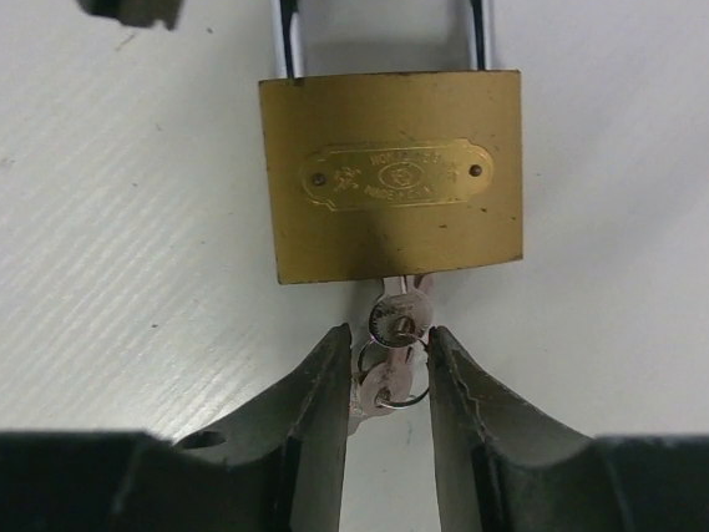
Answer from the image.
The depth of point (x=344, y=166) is 13.2 cm.
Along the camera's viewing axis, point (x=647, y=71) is 15.0 cm out.
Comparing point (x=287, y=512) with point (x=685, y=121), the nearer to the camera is point (x=287, y=512).
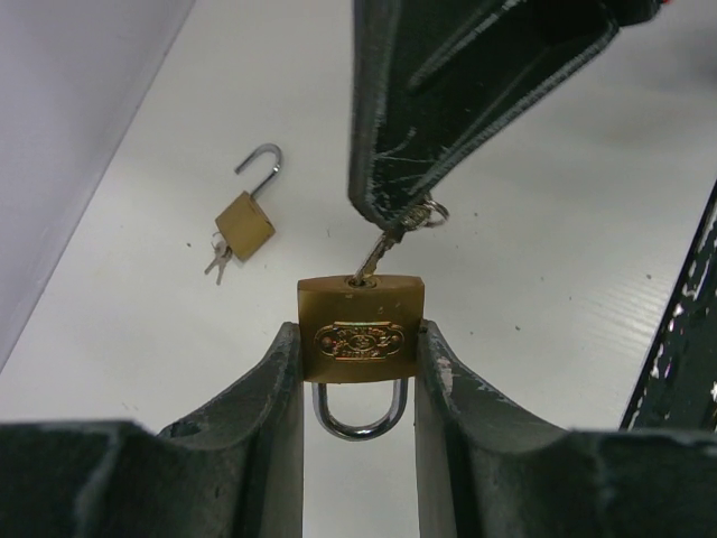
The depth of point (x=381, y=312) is 13.9 cm.
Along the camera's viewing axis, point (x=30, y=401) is 62.8 cm out.
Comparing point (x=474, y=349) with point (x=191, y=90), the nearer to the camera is point (x=474, y=349).
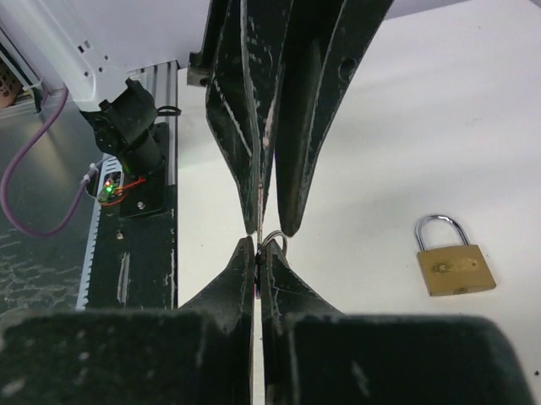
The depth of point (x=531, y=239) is 42.0 cm.
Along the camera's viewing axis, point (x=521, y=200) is 45.2 cm out.
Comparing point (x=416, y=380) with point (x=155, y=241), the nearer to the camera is point (x=416, y=380).
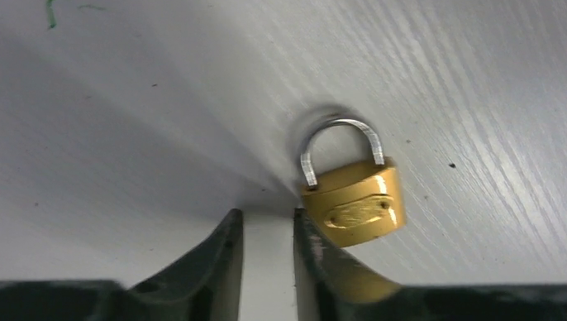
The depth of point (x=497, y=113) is 13.8 cm.
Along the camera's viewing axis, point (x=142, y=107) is 12.2 cm out.
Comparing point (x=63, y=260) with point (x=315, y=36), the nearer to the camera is point (x=315, y=36).
